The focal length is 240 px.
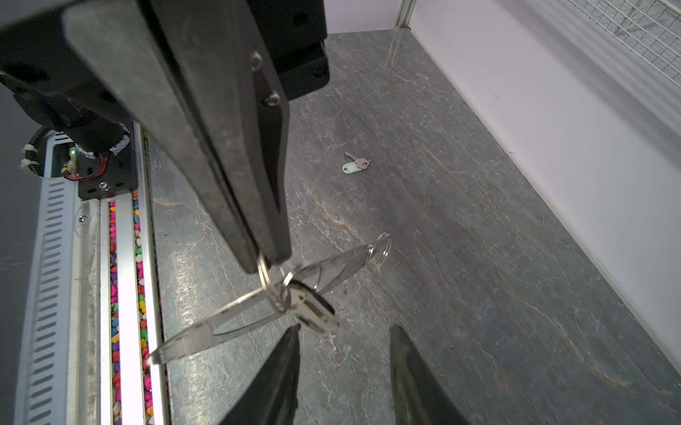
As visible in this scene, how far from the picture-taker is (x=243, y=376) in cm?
29.5

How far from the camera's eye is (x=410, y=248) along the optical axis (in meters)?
0.408

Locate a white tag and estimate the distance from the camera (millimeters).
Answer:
(355, 166), 465 millimeters

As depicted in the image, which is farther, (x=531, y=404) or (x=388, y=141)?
(x=388, y=141)

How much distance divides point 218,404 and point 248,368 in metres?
0.044

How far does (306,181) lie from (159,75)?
0.370 meters

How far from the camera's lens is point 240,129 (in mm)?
69

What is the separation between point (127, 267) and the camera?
33.0cm

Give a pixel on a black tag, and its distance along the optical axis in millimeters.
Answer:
[313,307], 87 millimeters

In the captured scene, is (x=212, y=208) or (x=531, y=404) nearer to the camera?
(x=212, y=208)

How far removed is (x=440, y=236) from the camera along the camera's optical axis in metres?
0.428

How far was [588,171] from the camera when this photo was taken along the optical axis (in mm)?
457

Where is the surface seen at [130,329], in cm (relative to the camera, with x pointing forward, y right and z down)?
(30.0, -26.9, 14.8)

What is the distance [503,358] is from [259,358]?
13.74 inches

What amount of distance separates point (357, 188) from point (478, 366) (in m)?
0.314

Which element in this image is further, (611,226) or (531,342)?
(611,226)

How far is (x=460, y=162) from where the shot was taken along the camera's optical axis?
517 millimetres

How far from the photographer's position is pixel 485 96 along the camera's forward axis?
0.600 metres

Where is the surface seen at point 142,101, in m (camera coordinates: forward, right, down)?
(0.065, -0.055, -0.026)
